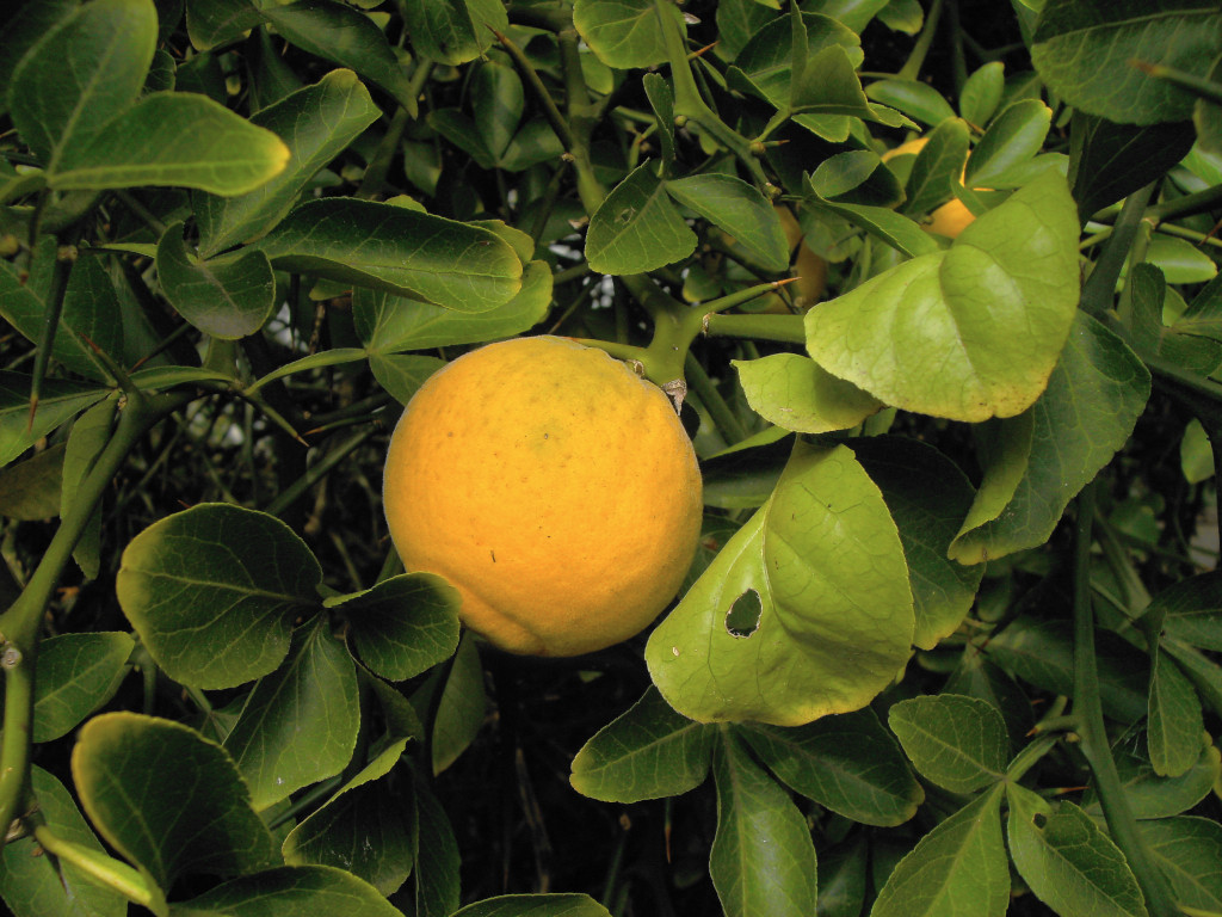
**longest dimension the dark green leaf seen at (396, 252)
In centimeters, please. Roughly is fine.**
3

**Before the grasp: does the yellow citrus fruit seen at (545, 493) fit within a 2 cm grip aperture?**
nope

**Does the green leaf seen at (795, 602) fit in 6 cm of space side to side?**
yep

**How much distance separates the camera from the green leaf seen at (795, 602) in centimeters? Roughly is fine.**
15

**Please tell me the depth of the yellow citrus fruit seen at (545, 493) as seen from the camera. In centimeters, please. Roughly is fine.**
15

